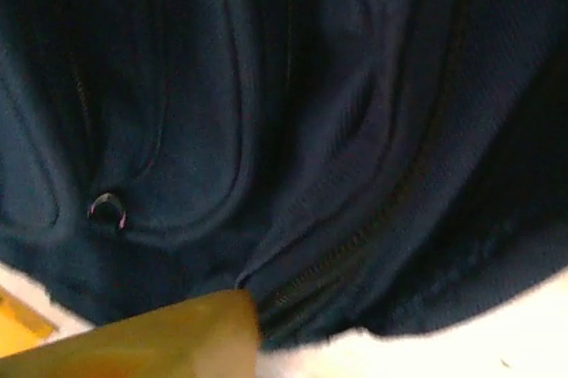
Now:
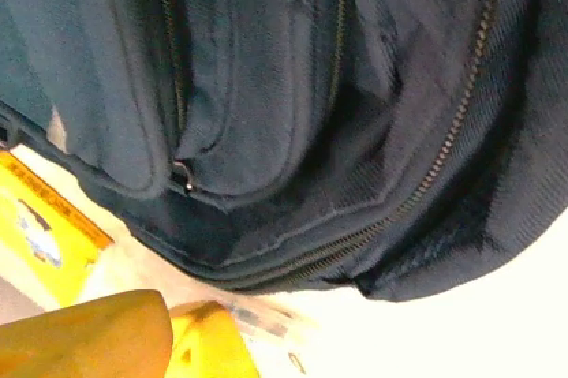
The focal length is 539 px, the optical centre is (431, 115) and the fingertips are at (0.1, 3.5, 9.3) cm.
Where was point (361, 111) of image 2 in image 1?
[335, 65]
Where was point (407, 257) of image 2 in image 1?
[438, 269]
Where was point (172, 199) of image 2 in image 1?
[104, 250]
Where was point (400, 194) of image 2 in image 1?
[393, 163]
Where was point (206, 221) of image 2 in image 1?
[151, 274]
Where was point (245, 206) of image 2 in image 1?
[196, 240]
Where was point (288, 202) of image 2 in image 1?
[253, 228]
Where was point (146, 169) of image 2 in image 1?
[48, 198]
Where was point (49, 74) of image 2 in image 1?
out of view
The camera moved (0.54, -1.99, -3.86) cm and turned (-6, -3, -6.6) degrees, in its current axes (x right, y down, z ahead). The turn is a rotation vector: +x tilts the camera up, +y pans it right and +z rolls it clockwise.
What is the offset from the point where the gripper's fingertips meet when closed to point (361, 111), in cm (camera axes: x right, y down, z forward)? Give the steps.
Same point in image 1: (335, 65)
Lens distortion: small
Without the rotation = (335, 65) rotated by (6, 3, 6.6) degrees = (372, -1)
Disparity in y = -1 - 111 = -112 px
Pixels from centre = -1 - 115 = -116 px
Depth = (focal length * move down - pixels from centre * move ahead) / disparity = (539 * (-1.99) - (-116) * (-3.86)) / (-112) = (-1072.61 - 447.76) / (-112) = -1520.37 / (-112) = 13.6 cm
Right of the camera = (x - centre x) * depth / focal length = (361 - 431) * 13.6 / 539 = -1.8 cm
Down from the camera = (y - centre y) * depth / focal length = (111 - 115) * 13.6 / 539 = -0.1 cm
From the fingertips = (right, down, depth) - fingertips = (-1.8, -0.1, 13.6) - (0.1, 3.5, 9.3) = (-1.9, -3.6, 4.3) cm
Is that point where the fingertips would close? no
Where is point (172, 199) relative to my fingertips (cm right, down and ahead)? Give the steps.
Same point in image 1: (104, 250)
Lens distortion: small
Without the rotation = (104, 250) rotated by (6, 3, 6.6) degrees = (137, 154)
Disparity in y = 154 - 199 = -45 px
Pixels from centre = 154 - 115 = 39 px
Depth = (focal length * move down - pixels from centre * move ahead) / disparity = (539 * (-1.99) - 39 * (-3.86)) / (-45) = (-1072.61 - (-150.54)) / (-45) = -922.07 / (-45) = 20.5 cm
Right of the camera = (x - centre x) * depth / focal length = (172 - 431) * 20.5 / 539 = -9.9 cm
Down from the camera = (y - centre y) * depth / focal length = (199 - 115) * 20.5 / 539 = 3.2 cm
From the fingertips = (right, down, depth) - fingertips = (-9.9, 3.2, 20.5) - (0.1, 3.5, 9.3) = (-10.0, -0.3, 11.2) cm
Is that point where the fingertips would close? no
